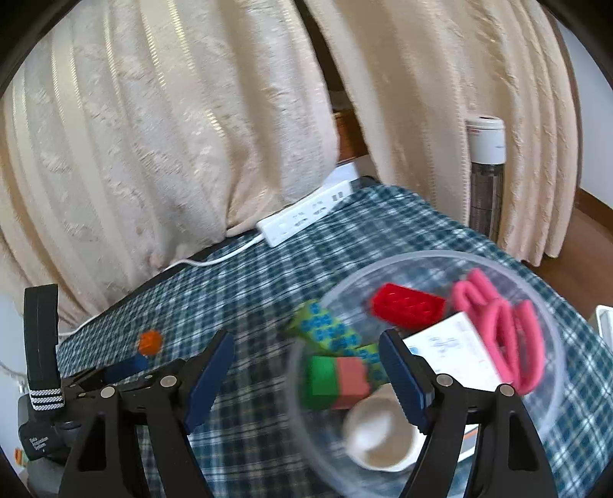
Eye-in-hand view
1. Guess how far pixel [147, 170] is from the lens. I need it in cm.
About 29.5 centimetres.
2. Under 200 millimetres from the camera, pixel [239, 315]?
No.
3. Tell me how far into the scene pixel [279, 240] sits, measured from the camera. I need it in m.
0.398 metres or so.
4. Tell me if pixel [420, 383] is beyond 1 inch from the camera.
Yes.
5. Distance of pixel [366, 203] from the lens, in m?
About 0.407 metres.
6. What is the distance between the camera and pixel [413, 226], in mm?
310 millimetres or so.
